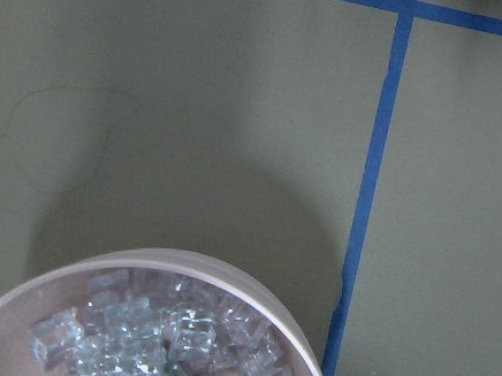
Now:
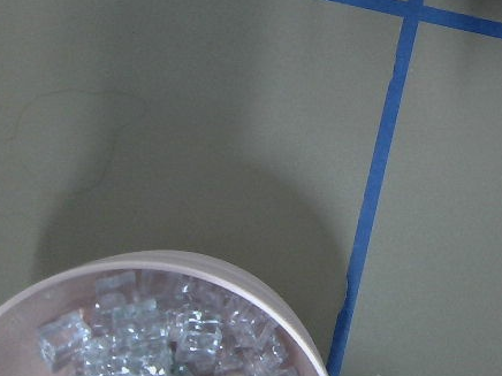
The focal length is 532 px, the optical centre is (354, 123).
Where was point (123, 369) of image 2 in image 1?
[116, 368]
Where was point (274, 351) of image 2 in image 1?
[268, 349]
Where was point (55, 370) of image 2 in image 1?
[48, 369]
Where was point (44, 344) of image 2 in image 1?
[36, 343]
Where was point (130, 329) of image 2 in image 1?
[123, 328]
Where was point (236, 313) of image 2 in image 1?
[230, 311]
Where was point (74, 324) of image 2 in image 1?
[67, 323]
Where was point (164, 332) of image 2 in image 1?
[157, 331]
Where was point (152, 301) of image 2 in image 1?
[145, 300]
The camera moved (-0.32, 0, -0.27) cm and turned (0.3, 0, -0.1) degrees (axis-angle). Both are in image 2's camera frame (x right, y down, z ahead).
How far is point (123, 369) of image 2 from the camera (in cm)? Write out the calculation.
Same point in image 1: (116, 368)
Lens distortion: small
Without the rotation = (116, 368) rotated by (-0.3, 0, 0.1) degrees = (115, 371)
Disparity in x = 115 − 123 = -8 px, too small to triangulate
Estimated depth ≈ 31.7 cm
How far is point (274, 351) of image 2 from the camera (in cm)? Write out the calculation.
Same point in image 1: (268, 349)
Lens distortion: small
Without the rotation = (268, 349) rotated by (-0.3, 0, 0.1) degrees = (267, 352)
Disparity in x = 267 − 274 = -7 px, too small to triangulate
Estimated depth ≈ 32.8 cm
